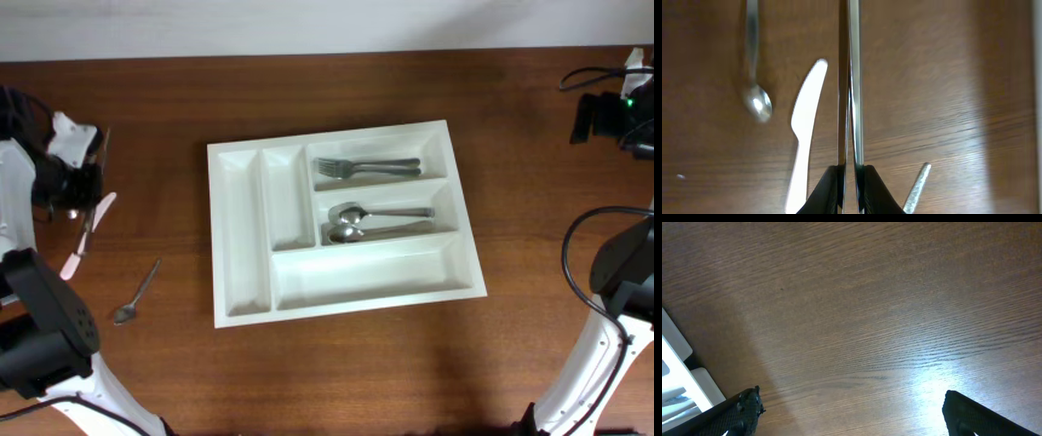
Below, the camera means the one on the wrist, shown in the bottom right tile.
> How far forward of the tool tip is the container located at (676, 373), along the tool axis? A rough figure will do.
~10 centimetres
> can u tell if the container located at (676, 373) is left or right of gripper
left
